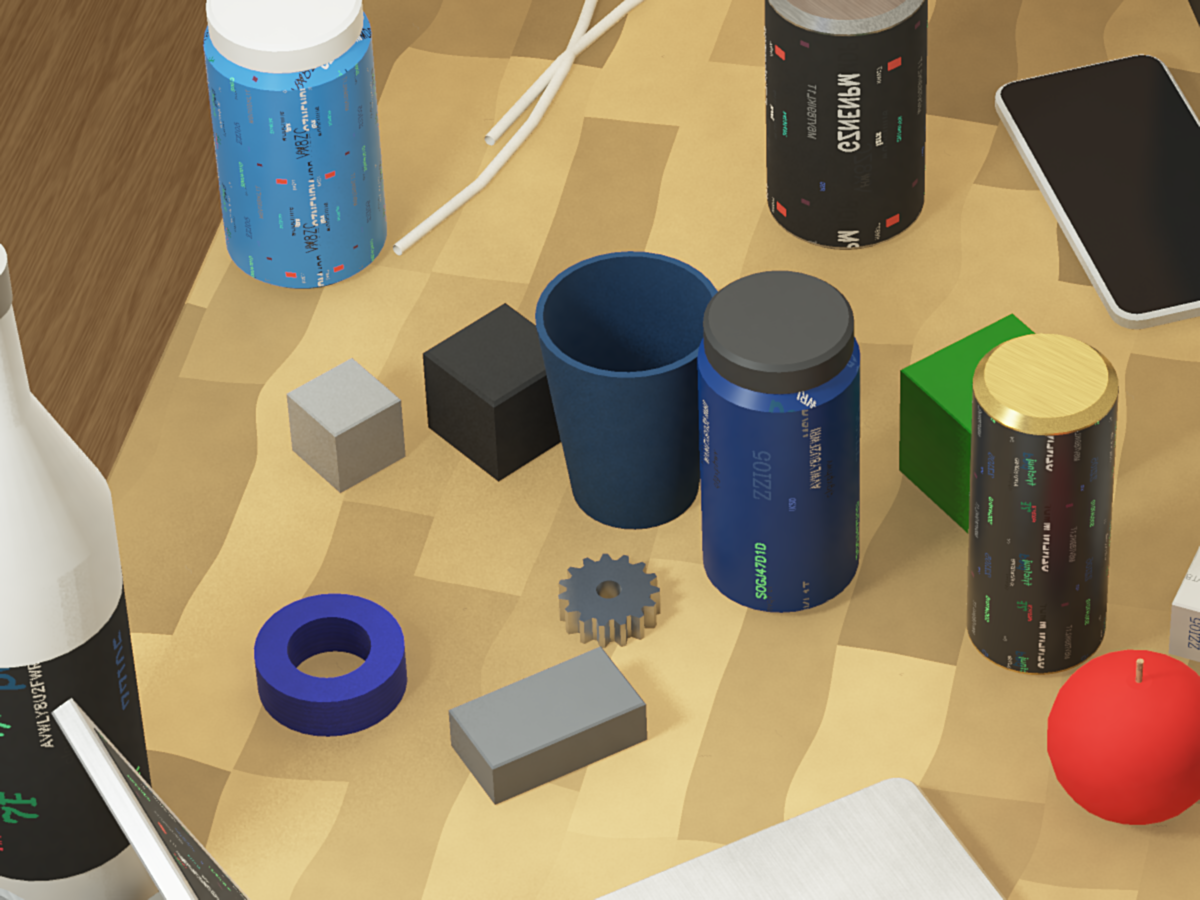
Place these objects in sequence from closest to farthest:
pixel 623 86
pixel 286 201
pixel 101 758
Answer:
pixel 101 758, pixel 286 201, pixel 623 86

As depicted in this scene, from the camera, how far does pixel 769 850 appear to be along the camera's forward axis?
181.3cm

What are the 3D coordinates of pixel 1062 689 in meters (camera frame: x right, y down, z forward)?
(0.169, 0.088, 1.821)

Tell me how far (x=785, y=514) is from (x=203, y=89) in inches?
55.49

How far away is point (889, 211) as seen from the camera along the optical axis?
2.054 m

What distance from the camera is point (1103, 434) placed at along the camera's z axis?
180.9 centimetres

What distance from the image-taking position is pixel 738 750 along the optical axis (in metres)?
1.865

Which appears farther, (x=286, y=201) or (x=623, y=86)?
(x=623, y=86)

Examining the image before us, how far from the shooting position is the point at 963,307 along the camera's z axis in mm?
2040

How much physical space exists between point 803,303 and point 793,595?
0.122 m

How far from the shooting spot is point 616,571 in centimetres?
191.9

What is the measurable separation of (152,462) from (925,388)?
312 mm

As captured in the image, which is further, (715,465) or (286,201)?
(286,201)

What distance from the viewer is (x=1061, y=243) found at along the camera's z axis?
206.6cm

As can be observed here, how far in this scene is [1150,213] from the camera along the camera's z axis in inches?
81.32

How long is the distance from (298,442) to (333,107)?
13.5cm

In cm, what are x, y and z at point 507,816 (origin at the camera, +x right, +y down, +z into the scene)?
(-3.4, 13.6, 184.5)

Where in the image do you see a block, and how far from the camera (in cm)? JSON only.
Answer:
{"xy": [492, 393], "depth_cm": 194.8}
